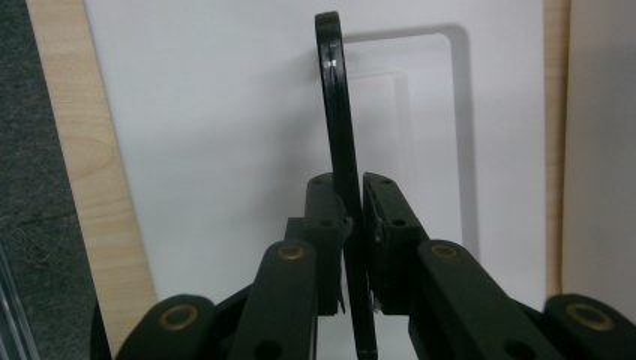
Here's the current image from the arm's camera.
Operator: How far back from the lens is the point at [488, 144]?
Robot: 15.3 cm
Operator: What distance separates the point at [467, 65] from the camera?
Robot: 14.8 cm
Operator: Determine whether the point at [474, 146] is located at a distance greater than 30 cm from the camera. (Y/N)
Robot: N
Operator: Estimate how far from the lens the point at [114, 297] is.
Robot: 15.8 cm
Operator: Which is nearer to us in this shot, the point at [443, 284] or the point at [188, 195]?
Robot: the point at [443, 284]
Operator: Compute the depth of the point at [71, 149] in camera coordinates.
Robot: 14.5 cm
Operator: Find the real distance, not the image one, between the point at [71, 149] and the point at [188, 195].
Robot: 5.5 cm
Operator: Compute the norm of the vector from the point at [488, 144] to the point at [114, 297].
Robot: 19.6 cm
